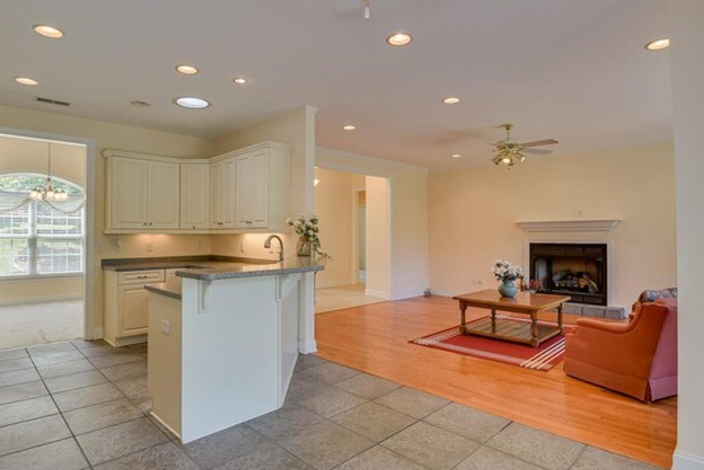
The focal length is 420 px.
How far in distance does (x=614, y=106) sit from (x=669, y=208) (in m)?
2.73

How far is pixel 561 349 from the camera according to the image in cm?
475

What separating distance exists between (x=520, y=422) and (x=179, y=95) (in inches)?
159

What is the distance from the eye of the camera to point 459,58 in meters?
3.24

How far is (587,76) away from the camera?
369 centimetres

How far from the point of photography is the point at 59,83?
11.8ft

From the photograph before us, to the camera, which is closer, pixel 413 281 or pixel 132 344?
pixel 132 344

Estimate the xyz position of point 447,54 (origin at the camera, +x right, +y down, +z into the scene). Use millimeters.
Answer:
(717, -1373, 3160)

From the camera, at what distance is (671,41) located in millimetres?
2244

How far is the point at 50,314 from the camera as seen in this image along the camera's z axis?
6.37 meters

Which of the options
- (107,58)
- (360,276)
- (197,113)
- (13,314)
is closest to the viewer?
(107,58)

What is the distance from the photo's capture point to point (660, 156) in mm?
6446

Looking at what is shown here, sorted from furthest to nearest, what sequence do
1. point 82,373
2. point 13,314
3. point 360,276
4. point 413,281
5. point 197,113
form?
1. point 360,276
2. point 413,281
3. point 13,314
4. point 197,113
5. point 82,373

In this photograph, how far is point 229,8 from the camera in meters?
2.44

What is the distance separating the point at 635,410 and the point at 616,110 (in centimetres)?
320

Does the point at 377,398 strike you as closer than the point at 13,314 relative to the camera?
Yes

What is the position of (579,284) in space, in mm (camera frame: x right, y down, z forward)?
(3848, 825, 7327)

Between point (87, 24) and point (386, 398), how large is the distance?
133 inches

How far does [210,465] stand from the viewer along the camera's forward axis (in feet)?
7.58

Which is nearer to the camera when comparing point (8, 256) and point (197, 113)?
point (197, 113)

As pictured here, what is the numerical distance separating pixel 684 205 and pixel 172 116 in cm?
471

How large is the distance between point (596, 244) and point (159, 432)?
22.8 feet

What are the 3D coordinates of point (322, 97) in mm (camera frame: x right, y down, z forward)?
(-302, -1378, 4117)
